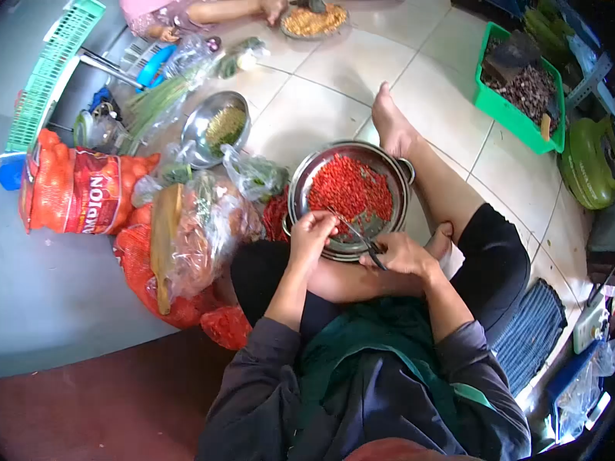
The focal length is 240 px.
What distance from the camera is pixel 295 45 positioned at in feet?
2.029

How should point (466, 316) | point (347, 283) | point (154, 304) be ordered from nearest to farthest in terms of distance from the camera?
1. point (466, 316)
2. point (347, 283)
3. point (154, 304)

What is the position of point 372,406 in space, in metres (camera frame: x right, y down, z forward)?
(0.070, 0.176, 0.183)

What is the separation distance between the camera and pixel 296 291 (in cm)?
40.3

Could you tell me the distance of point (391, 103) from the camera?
0.476 m

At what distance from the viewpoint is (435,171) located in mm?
424

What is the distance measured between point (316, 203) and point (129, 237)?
53.3 centimetres

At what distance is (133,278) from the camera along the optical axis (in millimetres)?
519

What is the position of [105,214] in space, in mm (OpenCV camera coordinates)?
(-622, -57, 530)

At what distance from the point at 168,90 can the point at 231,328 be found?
863 mm

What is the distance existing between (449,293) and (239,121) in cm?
69.9

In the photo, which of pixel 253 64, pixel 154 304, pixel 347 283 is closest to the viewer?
pixel 347 283

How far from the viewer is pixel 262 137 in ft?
2.098

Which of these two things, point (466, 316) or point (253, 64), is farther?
point (253, 64)

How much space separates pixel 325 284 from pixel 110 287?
0.596 m

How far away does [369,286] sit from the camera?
0.472m

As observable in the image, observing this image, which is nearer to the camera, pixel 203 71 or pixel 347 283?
pixel 347 283

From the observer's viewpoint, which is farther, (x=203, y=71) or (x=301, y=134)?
(x=203, y=71)

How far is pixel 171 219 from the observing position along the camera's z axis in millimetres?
506

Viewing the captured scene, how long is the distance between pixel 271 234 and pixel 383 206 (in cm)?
28.7

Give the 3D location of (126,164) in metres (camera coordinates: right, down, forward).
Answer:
(-0.591, -0.226, 0.585)

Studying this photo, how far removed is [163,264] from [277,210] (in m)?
0.340

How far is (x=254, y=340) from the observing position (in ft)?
1.198
